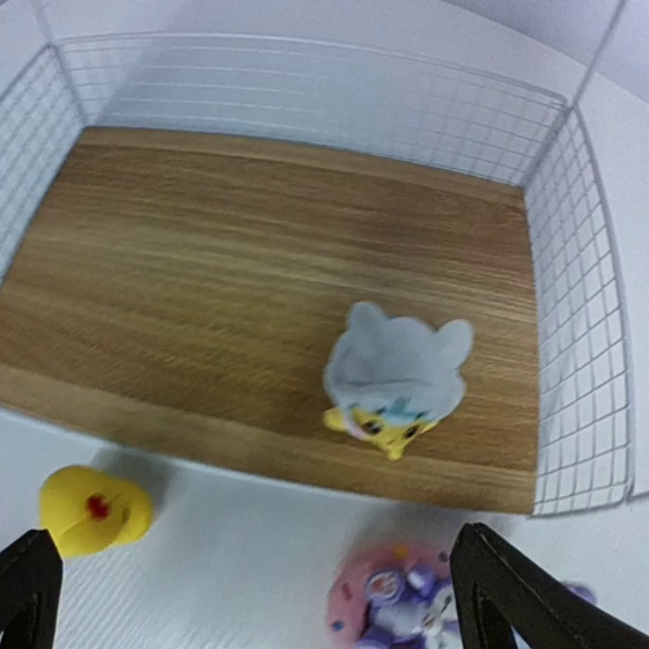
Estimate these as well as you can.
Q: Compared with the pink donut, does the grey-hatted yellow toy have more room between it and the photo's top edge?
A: No
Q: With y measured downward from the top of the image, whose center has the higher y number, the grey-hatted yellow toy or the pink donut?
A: The pink donut
